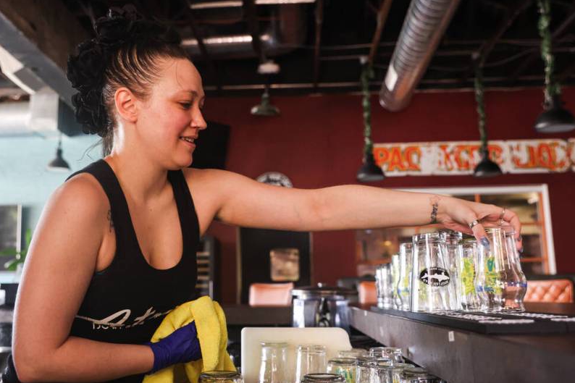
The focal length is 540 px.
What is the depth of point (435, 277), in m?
1.143
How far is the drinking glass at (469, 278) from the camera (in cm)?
110.8
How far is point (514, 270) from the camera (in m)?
1.104
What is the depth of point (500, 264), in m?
1.094
